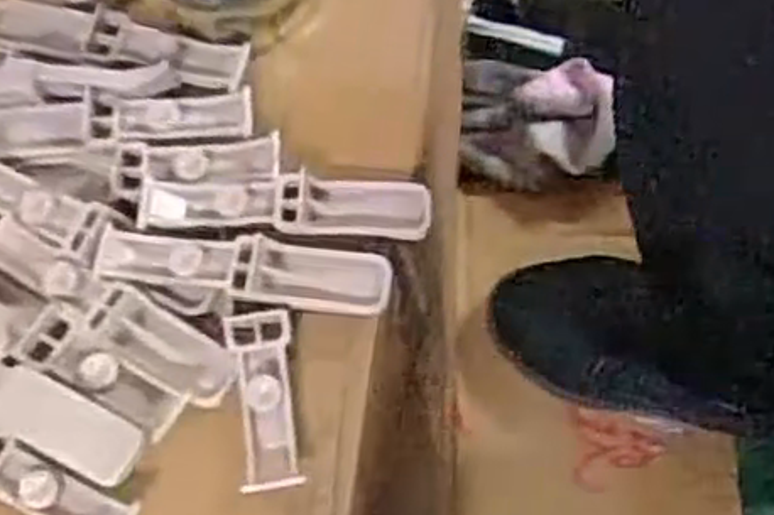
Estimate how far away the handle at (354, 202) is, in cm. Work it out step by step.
Opposite edges: (278, 202), (433, 214)
Actual span: about 5.5 cm
Span in the image = sqrt((433 - 278)^2 + (214 - 202)^2) = 155 px
Focal length: about 1160 px
Distance = focal length * actual span / span in the image = 1160 * 5.5 / 155 = 41.2 cm
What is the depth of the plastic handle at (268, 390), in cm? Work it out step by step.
Opposite edges: (255, 309), (274, 492)
Actual span: about 6.1 cm
Span in the image = sqrt((274 - 255)^2 + (492 - 309)^2) = 184 px
Distance = focal length * actual span / span in the image = 1160 * 6.1 / 184 = 38.5 cm
